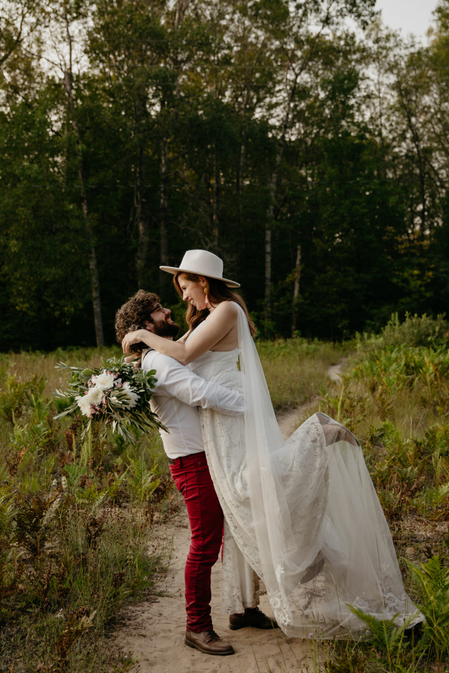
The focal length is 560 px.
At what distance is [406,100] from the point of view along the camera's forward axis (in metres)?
31.8

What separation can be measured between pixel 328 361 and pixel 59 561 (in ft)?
44.8

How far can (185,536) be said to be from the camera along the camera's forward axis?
4.81 meters

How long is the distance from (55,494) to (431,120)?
1299 inches

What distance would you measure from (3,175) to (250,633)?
67.7ft

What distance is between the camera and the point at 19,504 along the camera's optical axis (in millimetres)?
4386

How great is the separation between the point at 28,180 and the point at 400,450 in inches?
703

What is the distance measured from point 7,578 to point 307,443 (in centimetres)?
200

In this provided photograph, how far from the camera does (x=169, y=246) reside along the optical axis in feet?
94.9

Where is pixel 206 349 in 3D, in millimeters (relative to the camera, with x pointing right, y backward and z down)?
(-99, -3082, 72)

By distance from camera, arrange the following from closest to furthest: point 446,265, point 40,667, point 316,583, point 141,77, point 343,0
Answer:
point 40,667
point 316,583
point 141,77
point 343,0
point 446,265

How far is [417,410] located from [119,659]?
19.3ft

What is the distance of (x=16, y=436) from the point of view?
5.80 m

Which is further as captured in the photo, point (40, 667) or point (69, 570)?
point (69, 570)

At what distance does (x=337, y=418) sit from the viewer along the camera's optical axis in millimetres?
7098

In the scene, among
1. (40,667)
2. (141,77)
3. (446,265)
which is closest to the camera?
(40,667)

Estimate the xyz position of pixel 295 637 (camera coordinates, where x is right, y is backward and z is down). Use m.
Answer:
(0.40, -3.10, 1.69)

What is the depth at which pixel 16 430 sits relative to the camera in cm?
586

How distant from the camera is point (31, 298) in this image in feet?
69.1

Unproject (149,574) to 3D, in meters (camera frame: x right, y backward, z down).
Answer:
(-0.54, -3.97, 1.72)

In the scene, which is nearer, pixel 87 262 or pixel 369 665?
pixel 369 665

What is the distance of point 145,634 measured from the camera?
130 inches

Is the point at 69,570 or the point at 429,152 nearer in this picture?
the point at 69,570
